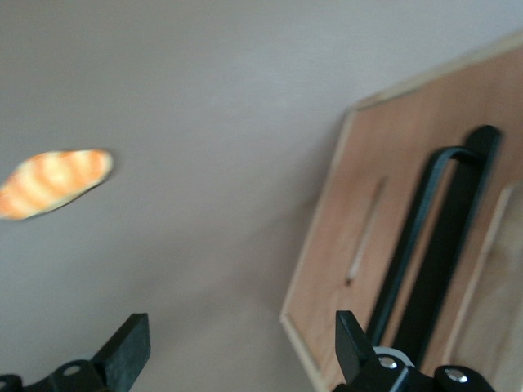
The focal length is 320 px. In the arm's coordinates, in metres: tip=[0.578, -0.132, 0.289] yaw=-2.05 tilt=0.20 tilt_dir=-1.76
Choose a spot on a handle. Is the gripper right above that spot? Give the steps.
Handle: at (433, 254)
Going straight down, the gripper lands at: (215, 217)
Gap right in the image ≈ 0.134 m
Gap up in the image ≈ 0.010 m, ignoring height (the point only appears below the landing spot because of the viewpoint)
Image right, in the arm's axes = (cos(yaw), sin(yaw)) = (cos(-2.05), sin(-2.05)) = (-0.461, -0.887)
Image up, in the arm's axes = (-sin(yaw), cos(yaw)) = (0.887, -0.461)
Move = gap right × image right + gap up × image up = 0.134 × (-0.461, -0.887) + 0.010 × (0.887, -0.461) = (-0.053, -0.123) m
New position = tip + move = (0.578, -0.132) + (-0.053, -0.123) = (0.525, -0.255) m
Distance to move = √((-0.053)² + (-0.123)²) = 0.134 m
Lined up (within 0.02 m)? 0.134 ≥ 0.02, so no
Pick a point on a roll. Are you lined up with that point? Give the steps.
Roll: at (53, 184)
Going straight down, the gripper lands at: (215, 217)
Gap right in the image ≈ -0.187 m
Gap up in the image ≈ 0.050 m
Image right, in the arm's axes = (cos(yaw), sin(yaw)) = (cos(-2.05), sin(-2.05)) = (-0.461, -0.887)
Image up, in the arm's axes = (-sin(yaw), cos(yaw)) = (0.887, -0.461)
Move = gap right × image right + gap up × image up = -0.187 × (-0.461, -0.887) + 0.050 × (0.887, -0.461) = (0.131, 0.143) m
New position = tip + move = (0.578, -0.132) + (0.131, 0.143) = (0.709, 0.011) m
Distance to move = √(0.131² + 0.143²) = 0.194 m
Lined up (within 0.02 m)? 0.194 ≥ 0.02, so no
